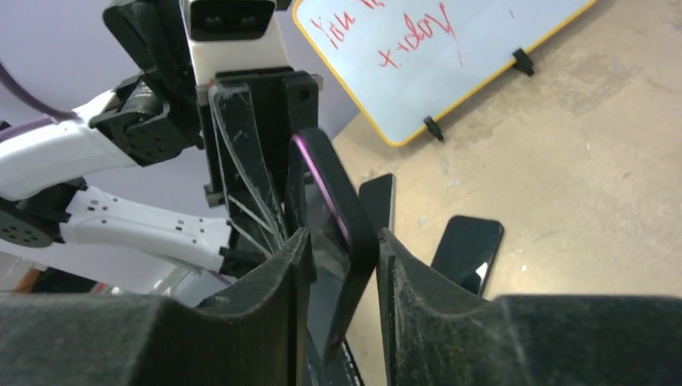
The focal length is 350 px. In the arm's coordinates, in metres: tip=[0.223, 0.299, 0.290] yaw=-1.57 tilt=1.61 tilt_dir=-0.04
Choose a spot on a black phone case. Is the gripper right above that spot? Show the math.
Black phone case: pixel (363, 241)
Going straight down, the gripper lands at: (548, 374)
Offset right in the image ≈ 0.015 m, ignoring height (the point only appears left of the landing spot because of the viewpoint)
Offset up in the image ≈ -0.014 m, ignoring height (the point only appears above the landing spot because of the viewpoint)
Image right, in the arm's axes = (cos(yaw), sin(yaw)) = (cos(-1.57), sin(-1.57)) = (0.001, -1.000)
Image up, in the arm's axes = (-sin(yaw), cos(yaw)) = (1.000, 0.001)
Move = offset right * image right + offset up * image up = 0.015 * (0.001, -1.000) + (-0.014) * (1.000, 0.001) = (-0.014, -0.015) m
Goal = tip + move = (0.223, 0.299) + (-0.014, -0.015) = (0.209, 0.284) m
Length of the move = sqrt((-0.014)^2 + (-0.015)^2) = 0.021 m
Lined up (within 0.02 m)? 0.021 >= 0.02, so no
